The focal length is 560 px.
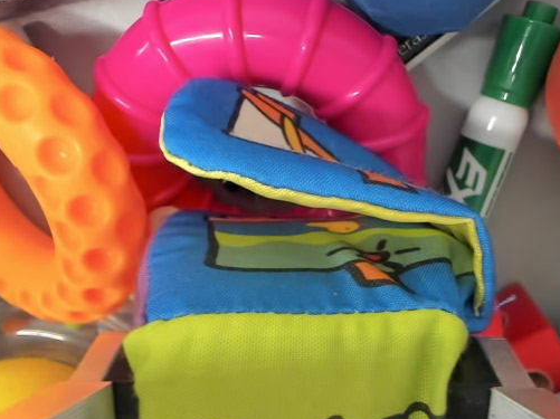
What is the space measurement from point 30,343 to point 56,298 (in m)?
0.045

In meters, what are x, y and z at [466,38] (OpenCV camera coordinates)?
(0.057, -0.052, 0.169)

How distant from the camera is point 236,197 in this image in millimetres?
170

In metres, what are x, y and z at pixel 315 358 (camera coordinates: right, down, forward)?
(0.005, 0.023, 0.087)

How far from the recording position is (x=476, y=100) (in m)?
0.168

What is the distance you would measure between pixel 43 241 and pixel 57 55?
5.7 centimetres

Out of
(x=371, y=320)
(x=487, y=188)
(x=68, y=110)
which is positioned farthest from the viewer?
(x=487, y=188)

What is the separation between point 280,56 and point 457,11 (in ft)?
0.147

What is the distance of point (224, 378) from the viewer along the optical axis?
0.283ft

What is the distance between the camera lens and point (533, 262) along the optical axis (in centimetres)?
18.9

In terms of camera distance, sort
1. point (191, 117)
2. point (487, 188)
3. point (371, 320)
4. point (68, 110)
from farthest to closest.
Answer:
point (487, 188)
point (68, 110)
point (191, 117)
point (371, 320)

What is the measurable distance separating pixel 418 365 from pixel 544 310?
125 millimetres

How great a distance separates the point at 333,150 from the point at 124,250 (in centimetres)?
5.9

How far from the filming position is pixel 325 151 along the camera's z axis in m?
0.121

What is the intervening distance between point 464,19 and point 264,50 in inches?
2.03

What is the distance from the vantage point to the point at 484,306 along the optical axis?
10.6 centimetres

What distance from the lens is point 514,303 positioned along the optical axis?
183mm

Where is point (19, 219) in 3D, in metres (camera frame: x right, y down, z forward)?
(-0.081, 0.003, 0.183)

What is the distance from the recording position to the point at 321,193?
0.105m

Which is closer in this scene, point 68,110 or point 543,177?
point 68,110

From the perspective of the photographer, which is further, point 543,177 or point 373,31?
point 543,177

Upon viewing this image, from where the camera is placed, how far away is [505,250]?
0.189 metres
